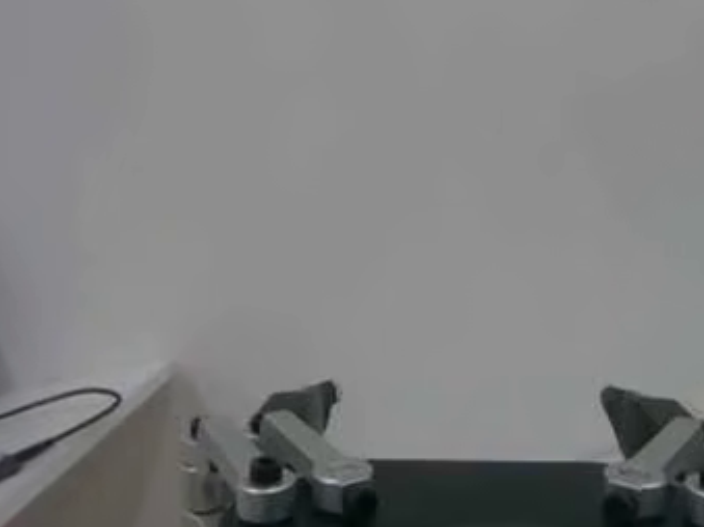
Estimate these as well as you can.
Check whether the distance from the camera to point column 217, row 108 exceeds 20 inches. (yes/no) yes
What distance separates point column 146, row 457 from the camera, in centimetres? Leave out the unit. 81.2
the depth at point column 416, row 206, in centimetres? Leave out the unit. 70.6
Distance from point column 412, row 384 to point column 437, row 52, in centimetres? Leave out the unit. 34.9
